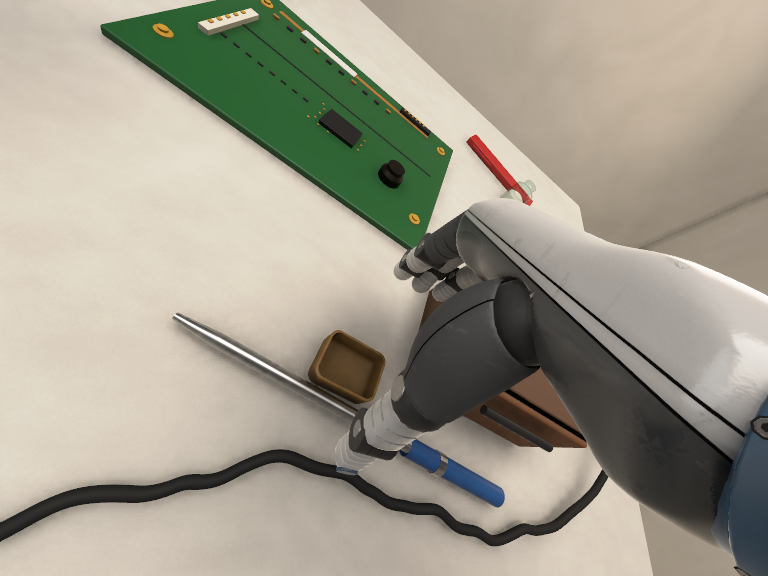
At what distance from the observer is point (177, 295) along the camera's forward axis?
0.266 meters

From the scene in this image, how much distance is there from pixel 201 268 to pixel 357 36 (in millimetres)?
718

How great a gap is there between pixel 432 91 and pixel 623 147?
1.449 m

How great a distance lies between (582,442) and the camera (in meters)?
0.318

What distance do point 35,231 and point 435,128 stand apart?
70.5cm

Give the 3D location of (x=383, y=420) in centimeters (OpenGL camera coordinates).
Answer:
(0.0, -6.8, -14.5)

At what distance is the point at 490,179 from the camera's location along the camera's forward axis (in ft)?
2.390

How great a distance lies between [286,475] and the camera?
25.1 centimetres

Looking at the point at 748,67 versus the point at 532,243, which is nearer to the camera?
the point at 532,243

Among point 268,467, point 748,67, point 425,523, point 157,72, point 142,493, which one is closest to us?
point 142,493

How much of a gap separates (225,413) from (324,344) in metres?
0.104

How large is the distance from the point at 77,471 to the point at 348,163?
0.442m

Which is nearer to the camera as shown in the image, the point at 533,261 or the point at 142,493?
the point at 533,261

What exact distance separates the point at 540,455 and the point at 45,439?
0.533 m

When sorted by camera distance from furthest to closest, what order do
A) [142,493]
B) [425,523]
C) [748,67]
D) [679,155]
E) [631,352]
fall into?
[679,155] → [748,67] → [425,523] → [142,493] → [631,352]

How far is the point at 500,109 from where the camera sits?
5.251 ft

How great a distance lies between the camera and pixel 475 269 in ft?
0.479

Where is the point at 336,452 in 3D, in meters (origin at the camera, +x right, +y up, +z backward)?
(-0.031, -0.106, -0.181)

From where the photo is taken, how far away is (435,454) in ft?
1.015

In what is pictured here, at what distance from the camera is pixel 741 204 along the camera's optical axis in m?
1.591

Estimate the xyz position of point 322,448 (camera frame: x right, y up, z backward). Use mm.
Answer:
(-60, -156, -274)

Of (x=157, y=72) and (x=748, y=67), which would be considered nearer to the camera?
(x=157, y=72)

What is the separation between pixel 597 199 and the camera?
1.806m
